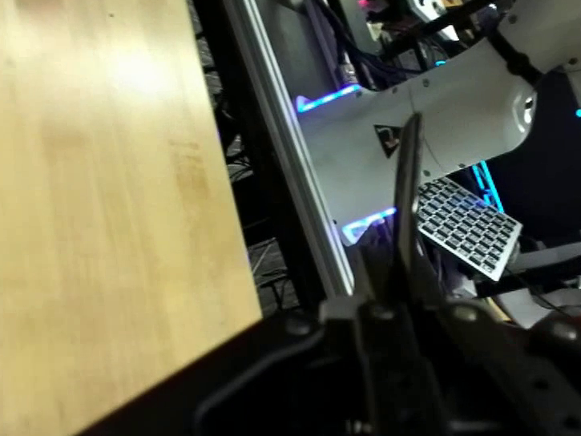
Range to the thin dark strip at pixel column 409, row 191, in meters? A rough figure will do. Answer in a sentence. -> The thin dark strip at pixel column 409, row 191 sits 0.16m from the camera.
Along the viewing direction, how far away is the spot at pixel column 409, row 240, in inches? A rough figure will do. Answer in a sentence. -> The range from the camera to the spot at pixel column 409, row 240 is 6in.
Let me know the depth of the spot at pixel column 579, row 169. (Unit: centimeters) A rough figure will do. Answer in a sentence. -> Measured from the camera, the spot at pixel column 579, row 169 is 109cm away.
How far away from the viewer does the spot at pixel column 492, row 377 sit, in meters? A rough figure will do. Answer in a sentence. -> In camera coordinates, the spot at pixel column 492, row 377 has a depth of 0.10m.
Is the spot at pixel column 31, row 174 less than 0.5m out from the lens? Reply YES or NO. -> YES
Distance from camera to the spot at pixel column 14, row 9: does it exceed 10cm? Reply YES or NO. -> YES
